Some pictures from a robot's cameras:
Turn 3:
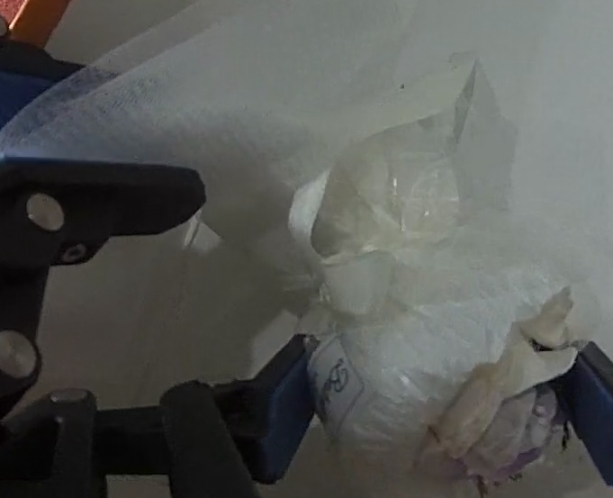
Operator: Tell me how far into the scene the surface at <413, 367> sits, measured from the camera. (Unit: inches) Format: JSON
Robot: {"result_in": 5}
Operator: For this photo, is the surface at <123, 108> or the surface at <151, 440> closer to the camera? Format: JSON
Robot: {"result": "surface at <151, 440>"}
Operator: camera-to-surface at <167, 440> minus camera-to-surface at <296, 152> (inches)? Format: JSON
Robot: {"result_in": -2}
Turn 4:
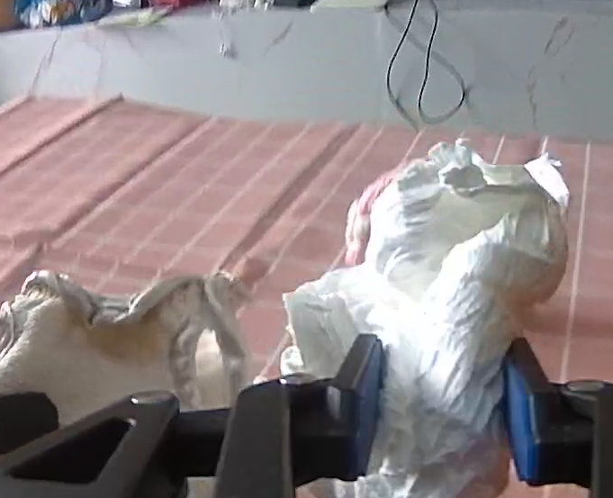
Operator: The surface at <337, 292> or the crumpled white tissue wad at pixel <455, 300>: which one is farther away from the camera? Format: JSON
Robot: {"result": "surface at <337, 292>"}
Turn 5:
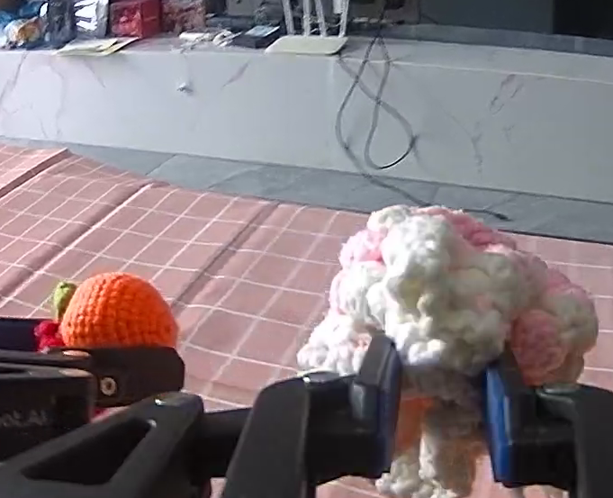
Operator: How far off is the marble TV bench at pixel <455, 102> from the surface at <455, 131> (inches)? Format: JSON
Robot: {"result_in": 3}
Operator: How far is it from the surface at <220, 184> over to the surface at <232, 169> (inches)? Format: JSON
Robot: {"result_in": 3}
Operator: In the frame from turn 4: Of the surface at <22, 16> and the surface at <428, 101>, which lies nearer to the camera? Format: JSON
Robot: {"result": "surface at <428, 101>"}
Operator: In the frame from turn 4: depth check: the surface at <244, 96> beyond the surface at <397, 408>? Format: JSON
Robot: {"result": true}
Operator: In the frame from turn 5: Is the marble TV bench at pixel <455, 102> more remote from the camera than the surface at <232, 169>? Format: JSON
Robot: {"result": false}
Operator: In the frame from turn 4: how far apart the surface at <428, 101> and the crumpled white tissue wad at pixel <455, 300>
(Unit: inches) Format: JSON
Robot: {"result_in": 61}
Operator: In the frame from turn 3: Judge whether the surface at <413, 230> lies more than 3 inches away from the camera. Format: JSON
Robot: {"result": true}
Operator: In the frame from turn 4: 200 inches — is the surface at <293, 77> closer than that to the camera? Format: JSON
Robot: {"result": true}
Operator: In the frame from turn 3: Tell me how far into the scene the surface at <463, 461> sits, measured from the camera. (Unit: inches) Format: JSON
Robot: {"result_in": 5}
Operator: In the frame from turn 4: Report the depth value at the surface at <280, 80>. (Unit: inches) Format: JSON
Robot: {"result_in": 69}
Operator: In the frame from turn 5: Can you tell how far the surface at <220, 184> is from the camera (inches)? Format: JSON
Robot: {"result_in": 70}
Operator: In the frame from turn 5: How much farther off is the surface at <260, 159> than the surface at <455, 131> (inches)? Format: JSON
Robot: {"result_in": 10}
